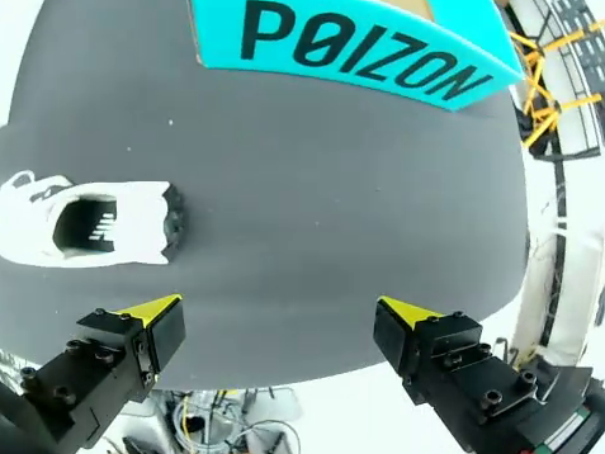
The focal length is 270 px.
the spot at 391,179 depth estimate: 14 in
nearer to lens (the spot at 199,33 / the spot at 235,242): the spot at 199,33
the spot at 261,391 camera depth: 38 in
